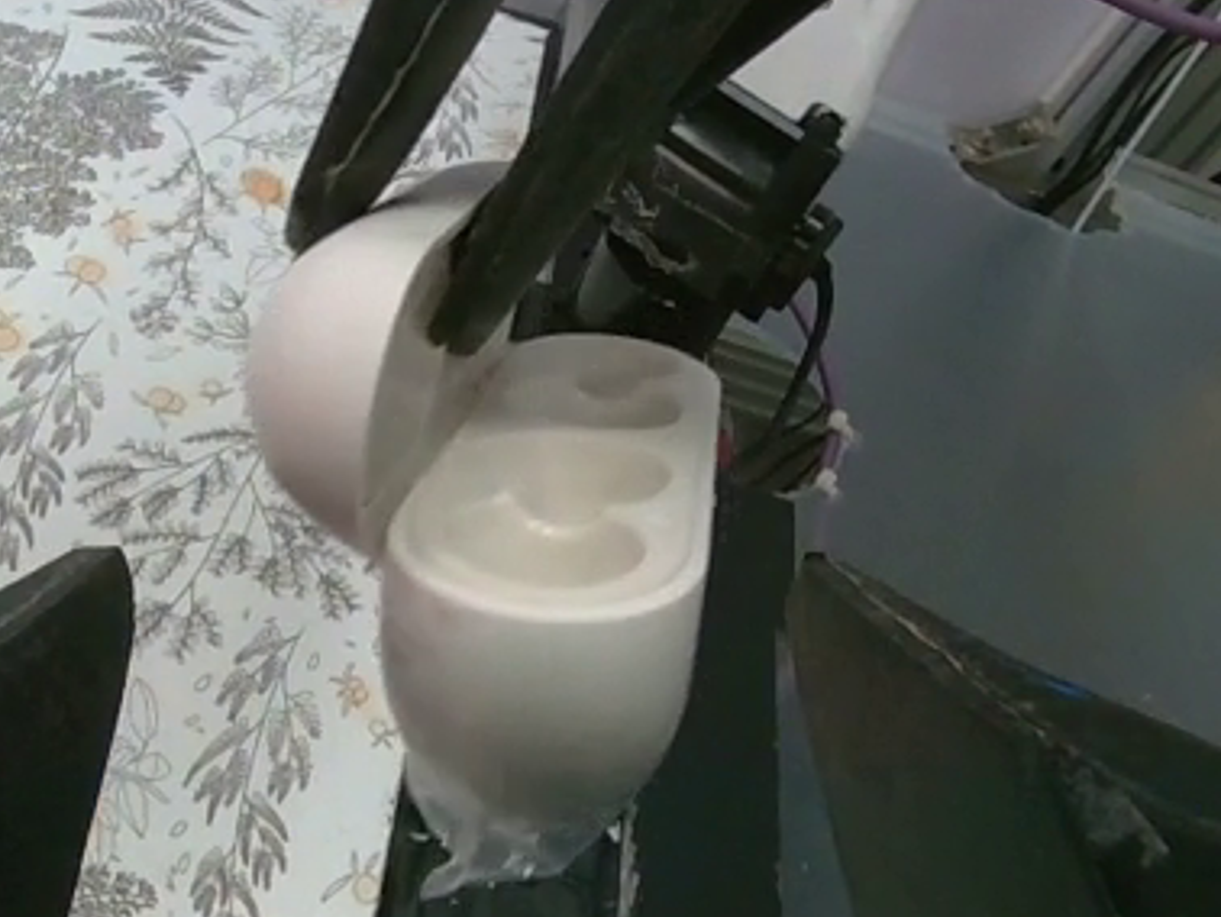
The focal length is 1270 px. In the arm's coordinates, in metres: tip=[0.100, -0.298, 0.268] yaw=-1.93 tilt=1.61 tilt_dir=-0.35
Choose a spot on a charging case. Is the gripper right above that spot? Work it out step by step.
Charging case: pixel (521, 482)
Going straight down, the gripper lands at: (460, 581)
Error right in the picture ≈ -0.009 m (as if seen from straight overhead; perspective puts the point's pixel right of the landing spot)
Error up in the picture ≈ -0.022 m (as if seen from straight overhead; perspective puts the point's pixel above the landing spot)
Picture right, in the arm's axes = (cos(yaw), sin(yaw)) = (cos(-1.93), sin(-1.93)) = (-0.352, -0.936)
Picture up, in the arm's axes = (-sin(yaw), cos(yaw)) = (0.936, -0.352)
Move = error right · picture right + error up · picture up = -0.009 · (-0.352, -0.936) + (-0.022) · (0.936, -0.352) = (-0.017, 0.016) m
New position = tip + move = (0.100, -0.298) + (-0.017, 0.016) = (0.083, -0.282) m
Length of the move = √((-0.017)² + 0.016²) = 0.023 m
Lined up (within 0.02 m)? 0.023 ≥ 0.02, so no
